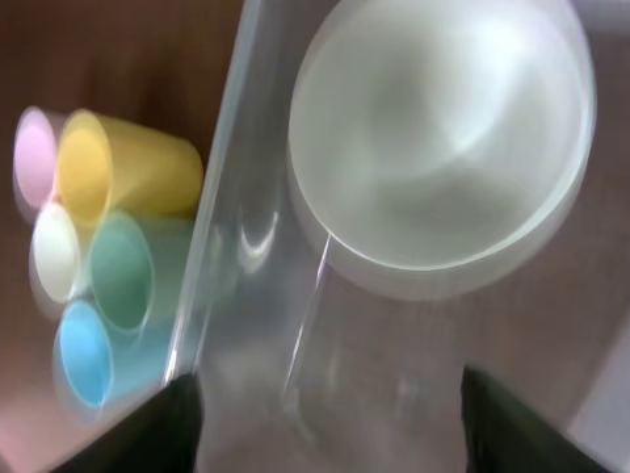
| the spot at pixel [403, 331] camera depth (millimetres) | 238 |
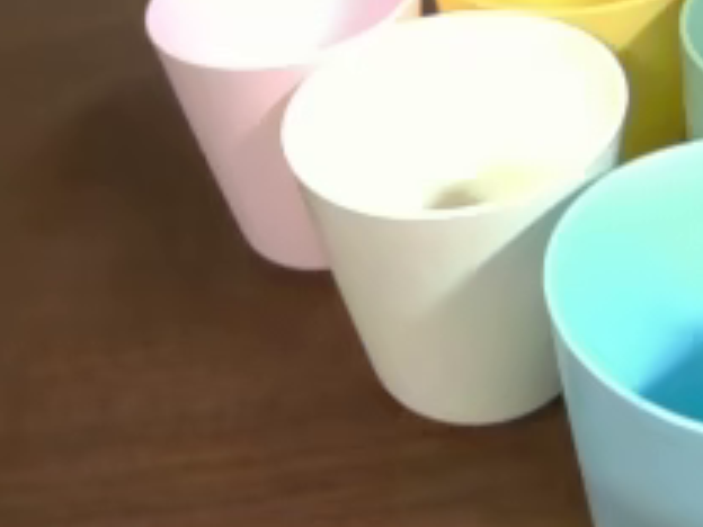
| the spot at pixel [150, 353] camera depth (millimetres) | 329 |
